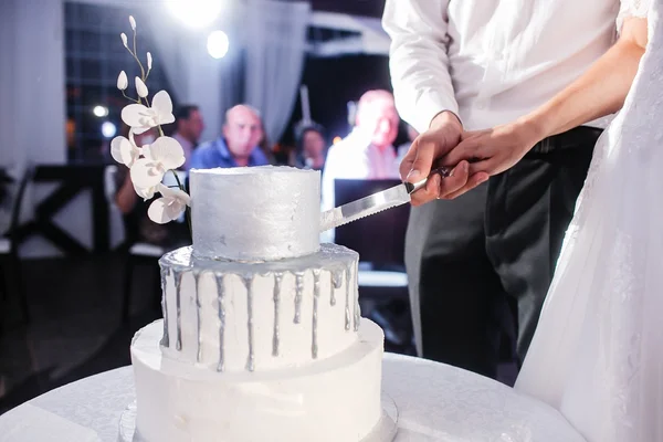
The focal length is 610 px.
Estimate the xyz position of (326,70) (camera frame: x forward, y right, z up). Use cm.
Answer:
(818, -7, 203)

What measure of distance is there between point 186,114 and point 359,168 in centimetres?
262

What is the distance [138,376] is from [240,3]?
23.7 feet

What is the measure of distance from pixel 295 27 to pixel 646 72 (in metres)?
7.41

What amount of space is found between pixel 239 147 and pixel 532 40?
3.82 meters

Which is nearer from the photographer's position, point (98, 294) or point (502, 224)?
point (502, 224)

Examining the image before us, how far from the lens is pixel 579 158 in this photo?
52.6 inches

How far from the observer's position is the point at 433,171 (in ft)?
3.81

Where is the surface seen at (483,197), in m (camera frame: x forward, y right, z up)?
(1.41, 0.35, 0.06)

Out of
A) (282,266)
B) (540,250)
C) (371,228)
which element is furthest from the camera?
(371,228)

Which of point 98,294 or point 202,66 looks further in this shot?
point 202,66

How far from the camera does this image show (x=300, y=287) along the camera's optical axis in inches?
34.5

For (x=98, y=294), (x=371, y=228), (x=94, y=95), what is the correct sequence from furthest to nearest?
(x=94, y=95) → (x=98, y=294) → (x=371, y=228)

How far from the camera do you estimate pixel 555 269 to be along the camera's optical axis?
132 centimetres

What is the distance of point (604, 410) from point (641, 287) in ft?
0.70

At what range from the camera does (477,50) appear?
148cm

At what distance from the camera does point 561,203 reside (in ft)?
4.39

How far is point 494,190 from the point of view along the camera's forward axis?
138 centimetres

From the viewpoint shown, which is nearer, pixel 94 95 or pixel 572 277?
pixel 572 277

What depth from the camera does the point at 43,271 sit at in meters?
6.08

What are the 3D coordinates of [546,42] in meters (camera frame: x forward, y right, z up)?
(1.37, 0.48, 0.40)

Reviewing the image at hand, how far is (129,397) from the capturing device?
115 centimetres

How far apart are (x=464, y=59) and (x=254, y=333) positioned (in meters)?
0.96
